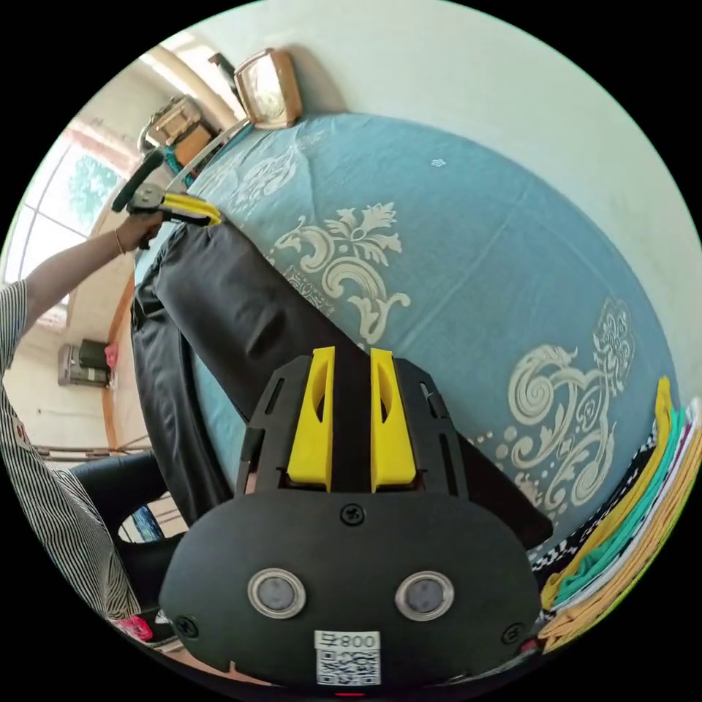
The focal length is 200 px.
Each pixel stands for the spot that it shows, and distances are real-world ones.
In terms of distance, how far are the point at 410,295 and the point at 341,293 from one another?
0.277ft

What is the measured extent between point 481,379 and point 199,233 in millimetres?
626

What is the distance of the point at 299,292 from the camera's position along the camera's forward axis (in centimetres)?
26.9

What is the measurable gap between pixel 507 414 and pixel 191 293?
521 mm

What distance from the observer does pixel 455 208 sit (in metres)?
0.216

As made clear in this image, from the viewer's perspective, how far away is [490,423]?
0.592 feet

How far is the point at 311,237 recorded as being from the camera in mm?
275

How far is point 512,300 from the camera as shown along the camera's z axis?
0.613ft

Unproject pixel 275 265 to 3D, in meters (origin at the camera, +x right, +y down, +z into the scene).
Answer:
(-0.122, -0.142, 0.291)

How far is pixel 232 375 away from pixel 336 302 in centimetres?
17.1

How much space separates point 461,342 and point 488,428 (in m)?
0.096

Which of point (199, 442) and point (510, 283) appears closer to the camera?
point (510, 283)

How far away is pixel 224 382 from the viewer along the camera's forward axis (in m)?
0.249

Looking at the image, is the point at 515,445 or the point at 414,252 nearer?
the point at 515,445

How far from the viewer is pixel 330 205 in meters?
0.276

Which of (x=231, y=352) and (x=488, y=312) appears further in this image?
(x=231, y=352)

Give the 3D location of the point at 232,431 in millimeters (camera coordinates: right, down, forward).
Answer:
(-182, 113, 265)

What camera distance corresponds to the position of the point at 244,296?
26.8 cm

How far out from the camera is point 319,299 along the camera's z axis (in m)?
0.257

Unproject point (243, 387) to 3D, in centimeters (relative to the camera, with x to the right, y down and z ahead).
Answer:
(-14.1, 4.0, 24.1)

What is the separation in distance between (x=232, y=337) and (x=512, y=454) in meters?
0.382
